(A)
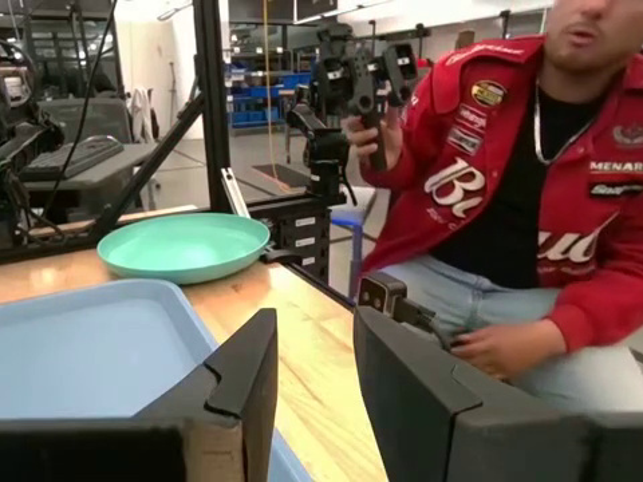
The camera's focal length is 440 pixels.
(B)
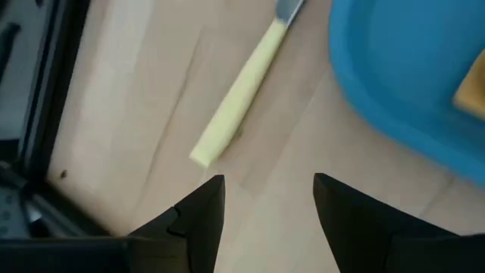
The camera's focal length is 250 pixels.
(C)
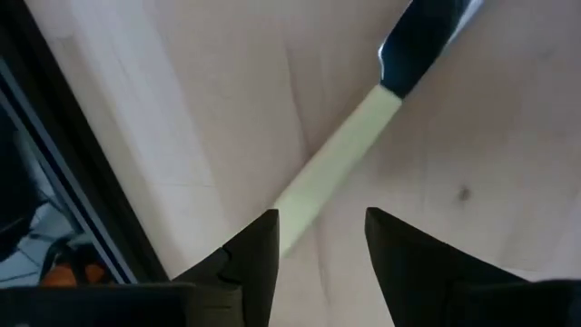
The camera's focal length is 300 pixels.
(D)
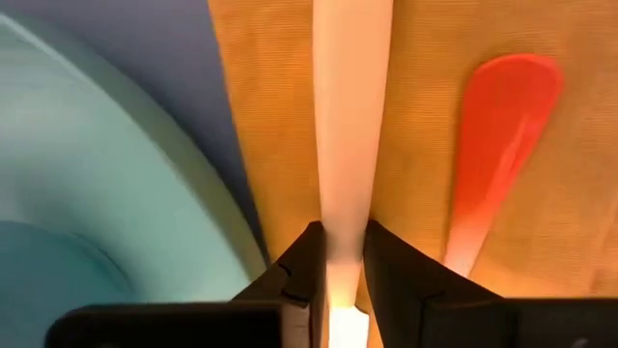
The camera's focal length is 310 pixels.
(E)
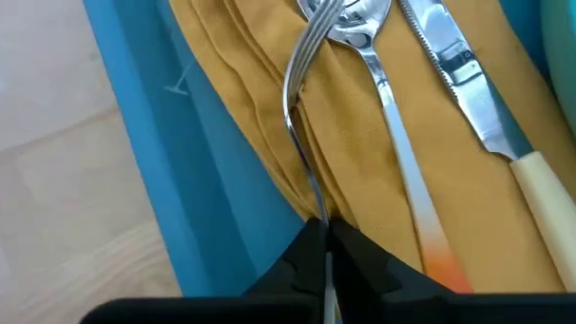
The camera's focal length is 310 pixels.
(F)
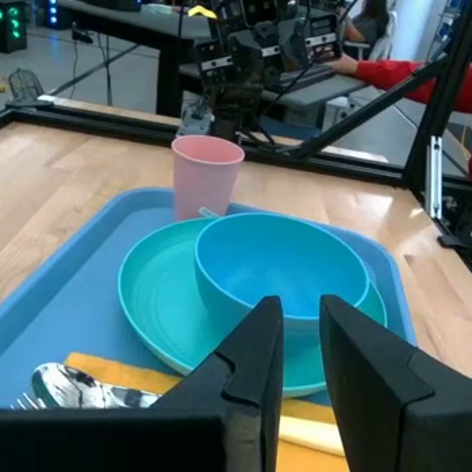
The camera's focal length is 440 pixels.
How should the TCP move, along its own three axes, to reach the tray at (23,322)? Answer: 8.3 inches left, 5.7 inches down, 8.9 inches forward
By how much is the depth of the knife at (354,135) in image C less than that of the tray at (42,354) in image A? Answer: 12.7 inches
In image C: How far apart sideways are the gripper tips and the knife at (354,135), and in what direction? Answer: 0.5 inches right
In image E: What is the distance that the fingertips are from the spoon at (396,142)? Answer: 1.6 inches
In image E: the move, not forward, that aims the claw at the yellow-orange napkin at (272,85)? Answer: 0.7 inches left, 1.9 inches up
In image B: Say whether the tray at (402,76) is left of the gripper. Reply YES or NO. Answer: NO
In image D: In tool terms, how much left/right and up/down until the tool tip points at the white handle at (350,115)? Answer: 0.0 inches right, 1.7 inches up
